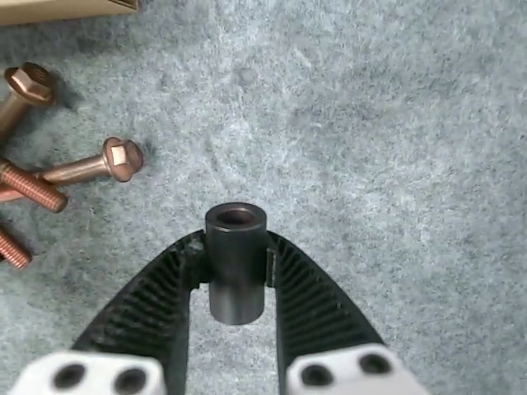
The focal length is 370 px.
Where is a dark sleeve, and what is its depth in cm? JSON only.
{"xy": [237, 234], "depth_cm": 11.5}
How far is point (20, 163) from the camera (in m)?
0.176
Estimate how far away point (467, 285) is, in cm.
18.9
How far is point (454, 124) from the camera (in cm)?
16.2
